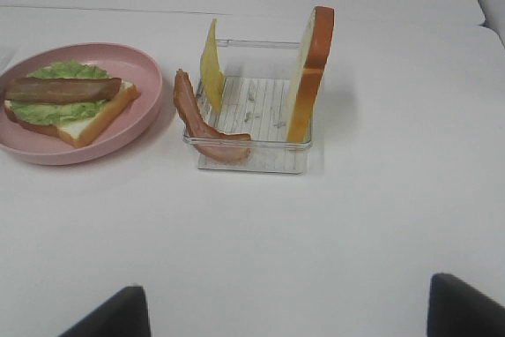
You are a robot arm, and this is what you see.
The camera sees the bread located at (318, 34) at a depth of 16.7 inches.
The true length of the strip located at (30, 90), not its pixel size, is 5.0 inches.
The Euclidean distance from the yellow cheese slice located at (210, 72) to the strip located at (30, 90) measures 8.2 inches.
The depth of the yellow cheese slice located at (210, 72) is 20.6 inches.
